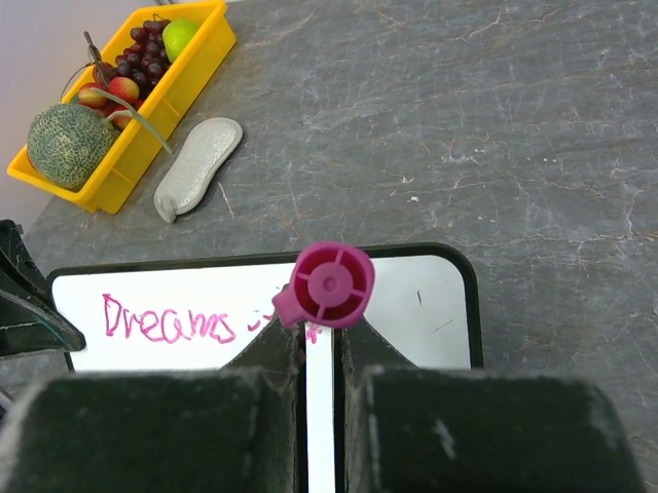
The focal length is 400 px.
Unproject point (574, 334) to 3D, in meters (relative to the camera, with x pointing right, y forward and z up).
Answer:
(0.174, 0.281, -0.062)

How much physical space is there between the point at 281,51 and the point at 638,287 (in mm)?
527

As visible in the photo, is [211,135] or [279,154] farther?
[211,135]

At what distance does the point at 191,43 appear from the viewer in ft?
1.893

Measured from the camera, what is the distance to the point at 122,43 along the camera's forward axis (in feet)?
2.335

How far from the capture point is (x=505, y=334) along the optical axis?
0.299 metres

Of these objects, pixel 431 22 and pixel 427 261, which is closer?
pixel 427 261

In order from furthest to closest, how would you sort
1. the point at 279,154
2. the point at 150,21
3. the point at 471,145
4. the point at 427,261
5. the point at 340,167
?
the point at 150,21 > the point at 279,154 > the point at 340,167 > the point at 471,145 > the point at 427,261

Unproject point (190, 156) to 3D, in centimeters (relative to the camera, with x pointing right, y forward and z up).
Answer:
(-18.0, 52.9, 12.0)

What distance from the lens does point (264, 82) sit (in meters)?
0.570

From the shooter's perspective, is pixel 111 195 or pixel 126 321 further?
pixel 111 195

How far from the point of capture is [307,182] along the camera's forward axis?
449mm

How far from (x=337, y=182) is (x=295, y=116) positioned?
133mm

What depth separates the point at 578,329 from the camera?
0.281m

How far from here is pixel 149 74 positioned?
23.83 inches

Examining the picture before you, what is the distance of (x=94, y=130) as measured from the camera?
52.2 cm

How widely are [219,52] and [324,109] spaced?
0.254 meters

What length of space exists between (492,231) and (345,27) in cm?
38.1

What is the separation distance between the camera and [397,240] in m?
0.371

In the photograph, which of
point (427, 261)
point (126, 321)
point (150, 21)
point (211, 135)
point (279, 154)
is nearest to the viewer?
point (427, 261)

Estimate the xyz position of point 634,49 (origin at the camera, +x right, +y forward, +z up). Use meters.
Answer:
(0.280, 0.363, 0.180)

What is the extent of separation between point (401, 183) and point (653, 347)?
0.235 m

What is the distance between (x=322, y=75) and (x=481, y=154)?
0.254 metres
